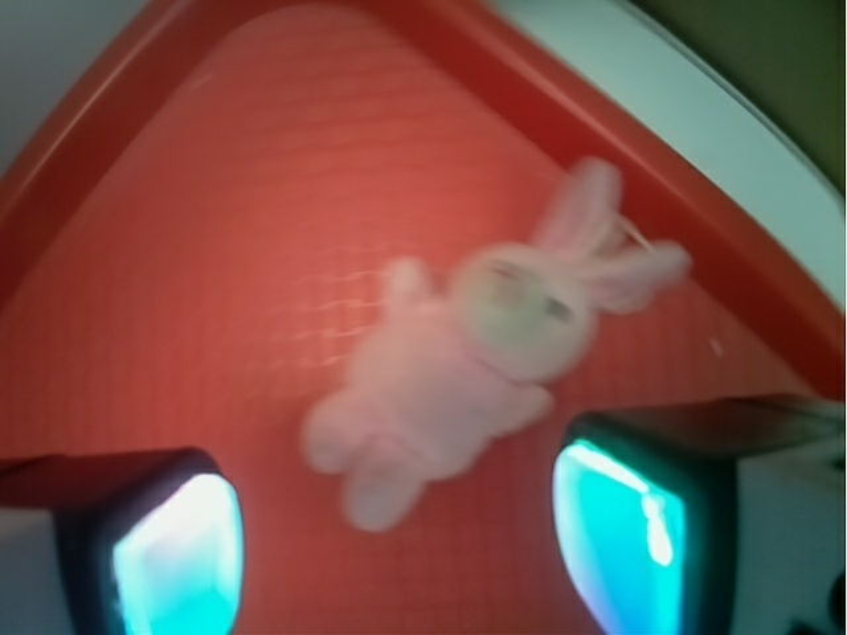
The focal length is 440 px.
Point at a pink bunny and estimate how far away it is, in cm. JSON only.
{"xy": [440, 382], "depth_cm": 13.5}
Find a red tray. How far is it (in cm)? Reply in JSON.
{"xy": [207, 211], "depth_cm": 14.3}
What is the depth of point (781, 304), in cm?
12.1
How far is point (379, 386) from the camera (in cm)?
13.6
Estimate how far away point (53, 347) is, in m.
0.14
